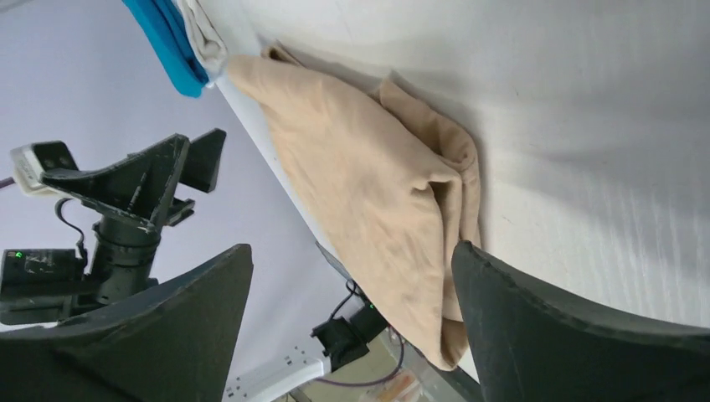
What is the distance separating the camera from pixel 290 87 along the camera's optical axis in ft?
0.83

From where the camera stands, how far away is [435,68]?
16.4cm

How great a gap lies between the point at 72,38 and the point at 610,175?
2.846 ft

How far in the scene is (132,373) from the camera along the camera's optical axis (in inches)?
2.67

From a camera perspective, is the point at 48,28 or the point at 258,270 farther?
the point at 258,270

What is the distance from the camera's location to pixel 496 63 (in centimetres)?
13.5

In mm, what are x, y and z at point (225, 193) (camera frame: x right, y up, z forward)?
(-294, 12, 835)

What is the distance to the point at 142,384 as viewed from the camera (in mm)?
71

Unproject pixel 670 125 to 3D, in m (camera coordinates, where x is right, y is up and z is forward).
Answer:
(0.089, 0.020, 0.100)

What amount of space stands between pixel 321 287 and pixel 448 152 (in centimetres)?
90.0

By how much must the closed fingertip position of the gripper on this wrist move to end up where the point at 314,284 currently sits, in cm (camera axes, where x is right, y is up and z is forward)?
(-10.8, -22.1, 86.8)

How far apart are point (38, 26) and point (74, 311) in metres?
0.58

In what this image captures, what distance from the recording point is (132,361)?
68mm

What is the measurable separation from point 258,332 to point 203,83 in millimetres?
746

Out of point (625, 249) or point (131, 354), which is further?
point (625, 249)

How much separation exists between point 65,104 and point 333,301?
78.3 cm

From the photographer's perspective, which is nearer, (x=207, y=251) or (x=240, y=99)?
(x=240, y=99)

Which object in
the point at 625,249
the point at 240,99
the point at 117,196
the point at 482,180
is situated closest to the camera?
the point at 625,249

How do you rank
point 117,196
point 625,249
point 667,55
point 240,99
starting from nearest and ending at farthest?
point 667,55
point 625,249
point 117,196
point 240,99

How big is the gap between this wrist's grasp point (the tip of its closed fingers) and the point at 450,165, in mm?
66

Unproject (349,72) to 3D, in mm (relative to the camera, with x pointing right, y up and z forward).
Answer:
(-2, 81, 232)

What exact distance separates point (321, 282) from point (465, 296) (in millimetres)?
926

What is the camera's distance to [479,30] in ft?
0.43

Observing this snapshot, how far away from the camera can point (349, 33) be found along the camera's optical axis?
0.20 m

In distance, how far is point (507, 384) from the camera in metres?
0.10

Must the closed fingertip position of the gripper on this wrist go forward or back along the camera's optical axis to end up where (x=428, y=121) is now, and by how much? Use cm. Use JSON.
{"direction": "forward", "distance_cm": 3.4}

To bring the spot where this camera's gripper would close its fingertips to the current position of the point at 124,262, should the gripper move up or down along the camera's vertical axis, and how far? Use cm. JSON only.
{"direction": "down", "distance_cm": 4.8}
